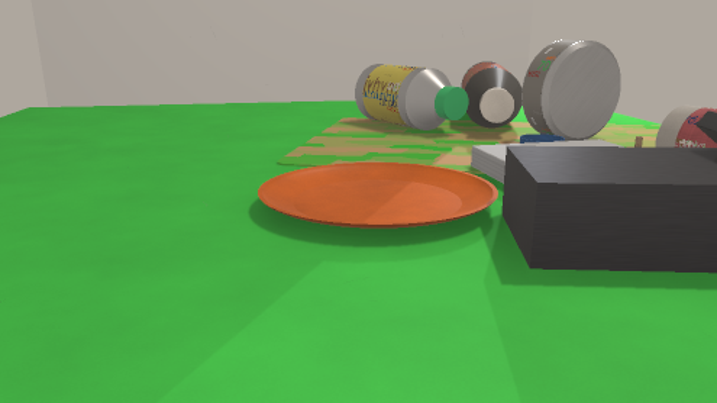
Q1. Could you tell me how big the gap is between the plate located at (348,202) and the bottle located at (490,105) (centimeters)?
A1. 16.3 cm

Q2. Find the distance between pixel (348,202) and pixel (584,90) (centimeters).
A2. 27.5 cm

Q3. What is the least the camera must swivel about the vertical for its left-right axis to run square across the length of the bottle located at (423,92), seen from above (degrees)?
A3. 33°

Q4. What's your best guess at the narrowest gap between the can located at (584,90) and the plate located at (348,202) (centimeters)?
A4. 15.5 cm

